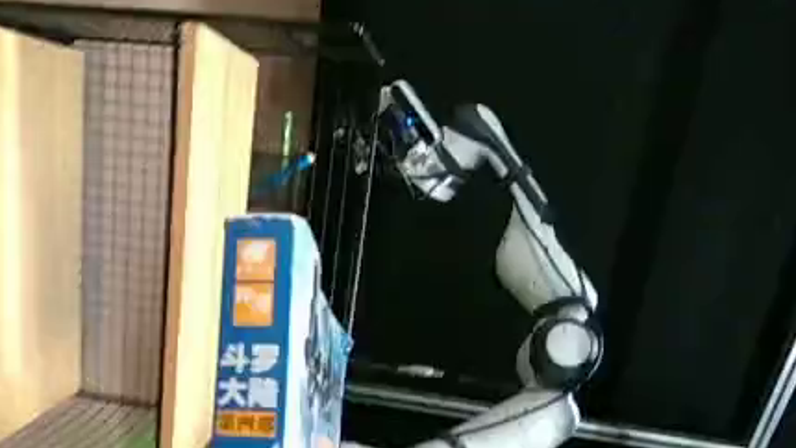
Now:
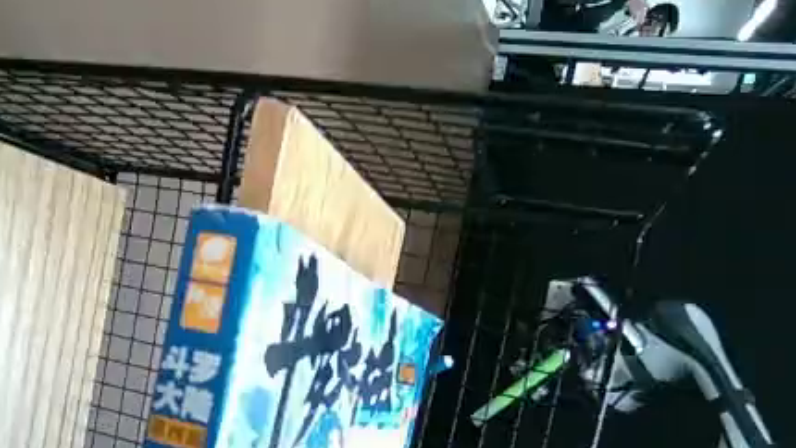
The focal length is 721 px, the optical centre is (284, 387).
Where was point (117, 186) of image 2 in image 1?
[77, 50]
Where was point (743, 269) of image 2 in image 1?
[552, 59]
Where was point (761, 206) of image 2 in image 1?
[564, 1]
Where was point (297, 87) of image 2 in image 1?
[200, 18]
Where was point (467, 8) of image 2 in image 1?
out of view
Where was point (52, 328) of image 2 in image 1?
[58, 148]
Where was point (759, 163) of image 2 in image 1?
out of view
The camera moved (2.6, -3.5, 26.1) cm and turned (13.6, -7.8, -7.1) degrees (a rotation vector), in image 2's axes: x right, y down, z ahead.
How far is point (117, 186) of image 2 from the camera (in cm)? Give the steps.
In image 1: (77, 50)
Lens distortion: small
Corrected for the turn = (77, 50) rotated by (-13.6, 7.8, 7.1) degrees = (220, 232)
Disparity in x = 220 − 117 = 103 px
Pixels from centre = 220 − 284 = -64 px
Depth = (focal length × move right − pixels from centre × move ahead) / disparity = (721 × 2.6 − (-64) × 26.1) / 103 = (1874.6 − (-1670.4)) / 103 = 3545 / 103 = 34.4 cm
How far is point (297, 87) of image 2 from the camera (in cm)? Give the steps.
In image 1: (200, 18)
Lens distortion: small
Corrected for the turn = (200, 18) rotated by (-13.6, 7.8, 7.1) degrees = (334, 213)
Disparity in y = 213 − 87 = 126 px
Pixels from centre = 213 − 387 = -174 px
Depth = (focal length × move down − pixels from centre × move ahead) / disparity = (721 × (-3.5) − (-174) × 26.1) / 126 = (-2523.5 − (-4541.4)) / 126 = 2017.9 / 126 = 16.0 cm
